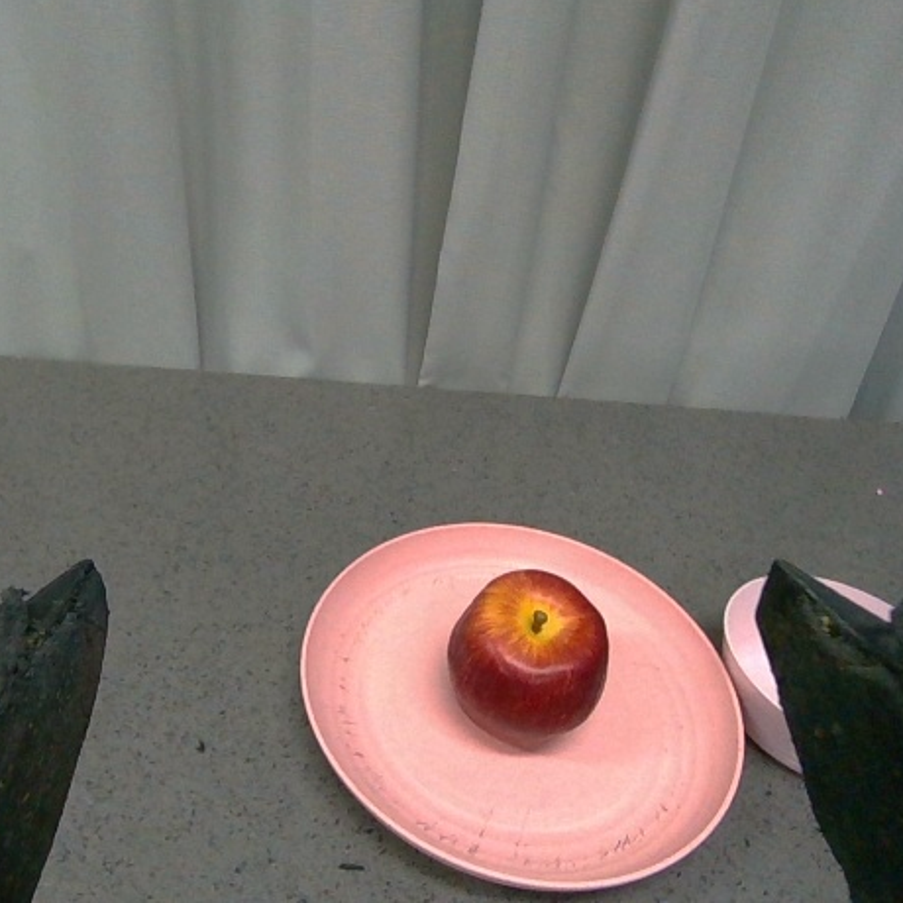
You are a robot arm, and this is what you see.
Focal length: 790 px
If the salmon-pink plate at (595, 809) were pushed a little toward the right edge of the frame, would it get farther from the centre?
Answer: yes
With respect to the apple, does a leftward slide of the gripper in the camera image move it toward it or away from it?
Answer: away from it
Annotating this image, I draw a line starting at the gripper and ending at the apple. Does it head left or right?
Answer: right
